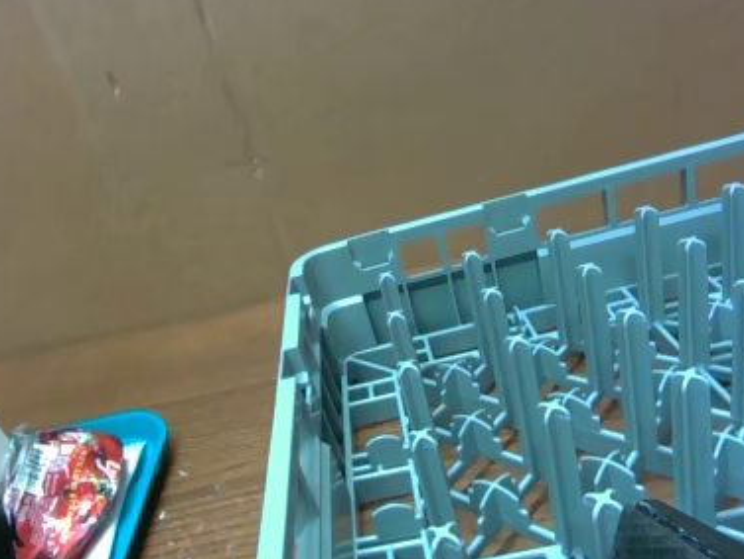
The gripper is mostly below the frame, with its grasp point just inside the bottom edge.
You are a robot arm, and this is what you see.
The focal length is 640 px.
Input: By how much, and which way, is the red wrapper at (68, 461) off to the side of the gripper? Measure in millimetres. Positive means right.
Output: -157
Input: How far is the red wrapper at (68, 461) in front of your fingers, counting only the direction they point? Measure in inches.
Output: 9.9
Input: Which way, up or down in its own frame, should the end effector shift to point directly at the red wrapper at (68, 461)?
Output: down
